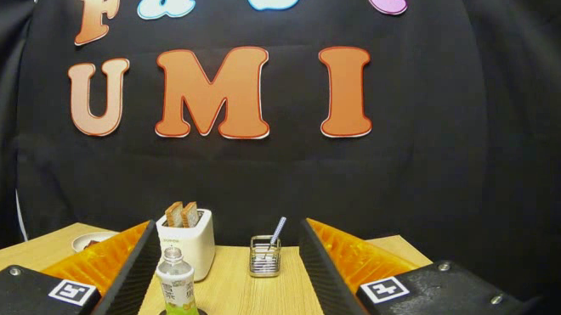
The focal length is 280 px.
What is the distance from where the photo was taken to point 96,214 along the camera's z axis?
819 mm

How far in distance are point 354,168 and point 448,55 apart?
0.514 meters

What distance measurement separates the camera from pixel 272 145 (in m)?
0.753

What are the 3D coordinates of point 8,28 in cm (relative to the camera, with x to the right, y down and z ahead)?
(-119.8, -60.2, 64.6)

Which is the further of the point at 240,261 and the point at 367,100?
the point at 367,100

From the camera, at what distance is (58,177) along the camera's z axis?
81.1 centimetres

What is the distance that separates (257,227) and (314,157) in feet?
0.907

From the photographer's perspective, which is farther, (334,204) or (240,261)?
(334,204)

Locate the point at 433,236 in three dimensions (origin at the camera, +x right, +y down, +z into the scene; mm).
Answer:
(501, 313, 775)

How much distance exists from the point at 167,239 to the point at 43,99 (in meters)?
0.859

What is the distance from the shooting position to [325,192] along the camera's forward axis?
0.768m

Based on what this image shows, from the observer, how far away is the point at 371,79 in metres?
0.738

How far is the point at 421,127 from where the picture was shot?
742 millimetres

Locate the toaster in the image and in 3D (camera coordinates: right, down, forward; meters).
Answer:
(188, 242), at (-0.177, 0.206, 0.525)

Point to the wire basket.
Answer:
(264,259)

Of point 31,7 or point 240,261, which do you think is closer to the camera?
point 240,261

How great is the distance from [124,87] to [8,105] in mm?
630

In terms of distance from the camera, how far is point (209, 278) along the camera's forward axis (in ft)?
1.787

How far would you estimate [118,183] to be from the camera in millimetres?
796
